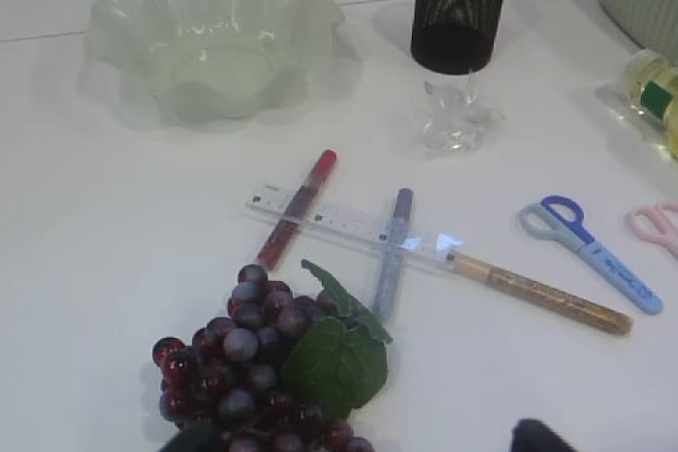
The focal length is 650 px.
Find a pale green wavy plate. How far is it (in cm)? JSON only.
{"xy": [212, 52], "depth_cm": 62.6}
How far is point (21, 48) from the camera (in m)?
0.623
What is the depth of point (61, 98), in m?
0.576
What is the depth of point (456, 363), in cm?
41.4
